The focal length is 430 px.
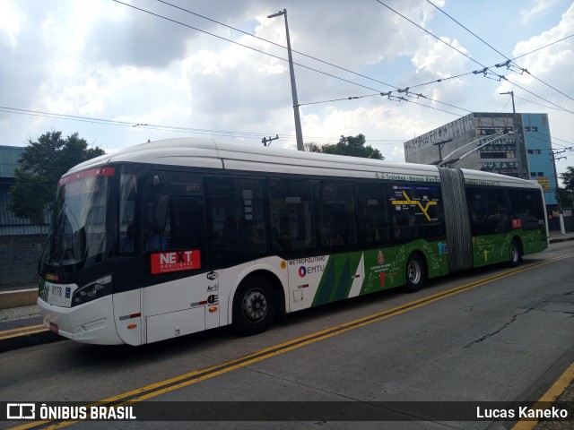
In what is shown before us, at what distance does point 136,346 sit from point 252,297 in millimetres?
1994

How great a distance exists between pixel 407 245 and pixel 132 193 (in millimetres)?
7210

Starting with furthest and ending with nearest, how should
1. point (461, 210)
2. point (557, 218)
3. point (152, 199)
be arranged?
point (557, 218) > point (461, 210) > point (152, 199)

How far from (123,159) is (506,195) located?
13.4 metres

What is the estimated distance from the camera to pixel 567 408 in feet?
13.7

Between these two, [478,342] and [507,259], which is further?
[507,259]

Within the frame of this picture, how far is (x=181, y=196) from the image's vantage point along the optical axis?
6.71 meters

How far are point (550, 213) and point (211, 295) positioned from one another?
2676 inches

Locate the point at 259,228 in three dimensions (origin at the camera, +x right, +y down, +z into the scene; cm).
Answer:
(-48, 25, 766)

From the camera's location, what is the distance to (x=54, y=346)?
7.55 m

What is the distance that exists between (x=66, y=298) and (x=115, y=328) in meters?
0.83

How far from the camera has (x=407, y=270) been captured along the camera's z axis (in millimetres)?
11023

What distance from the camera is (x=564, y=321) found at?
7.61 m

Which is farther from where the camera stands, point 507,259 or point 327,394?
point 507,259

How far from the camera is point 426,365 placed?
560 cm

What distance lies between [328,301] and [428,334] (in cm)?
225

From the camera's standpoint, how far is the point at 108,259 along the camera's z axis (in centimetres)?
592

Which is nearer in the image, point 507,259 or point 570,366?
point 570,366

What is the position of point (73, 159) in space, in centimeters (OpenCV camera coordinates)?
(-1237, -324, 2509)

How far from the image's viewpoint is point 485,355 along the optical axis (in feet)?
19.5

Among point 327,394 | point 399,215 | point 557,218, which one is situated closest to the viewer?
point 327,394

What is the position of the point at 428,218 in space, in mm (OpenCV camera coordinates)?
(3854, 86, 11836)

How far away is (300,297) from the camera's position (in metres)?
8.23
